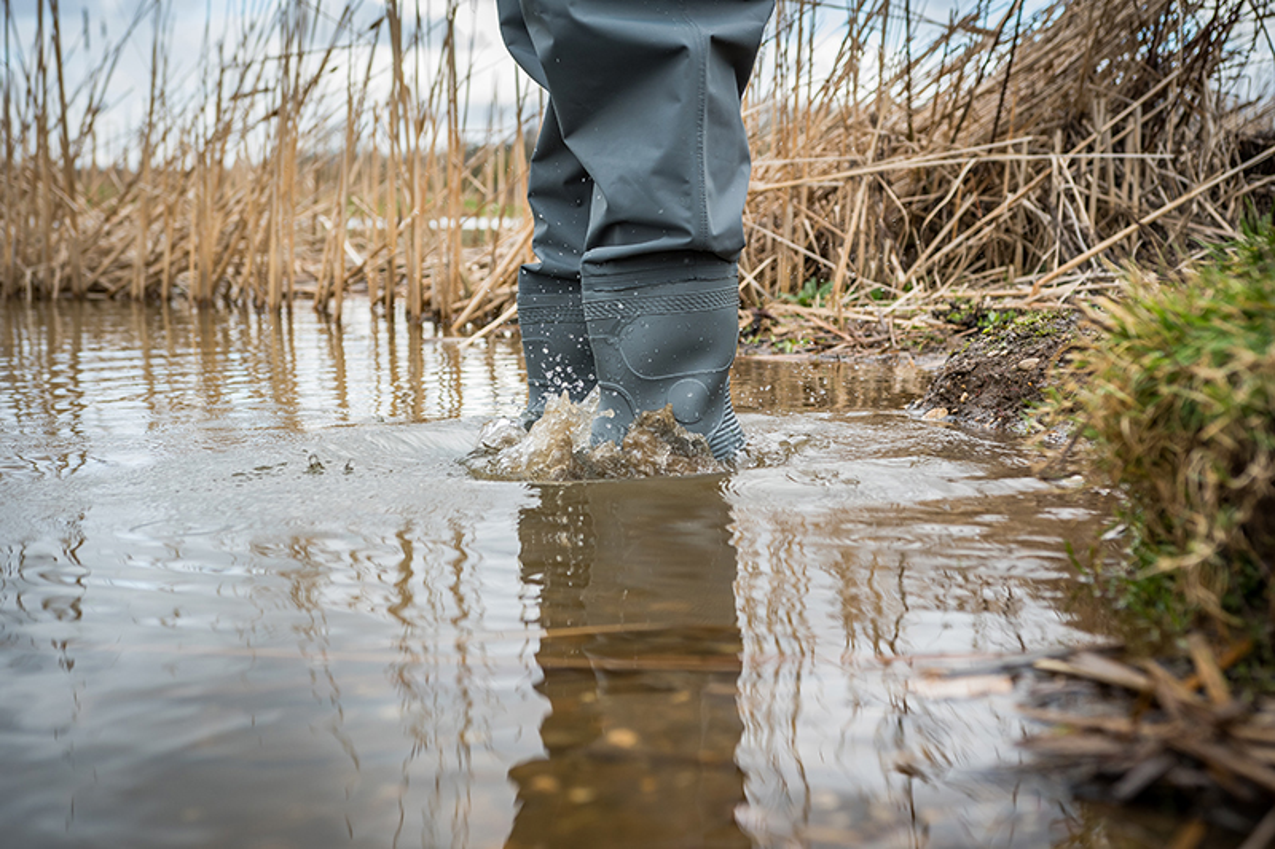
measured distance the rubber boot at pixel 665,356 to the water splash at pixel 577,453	0.13 m
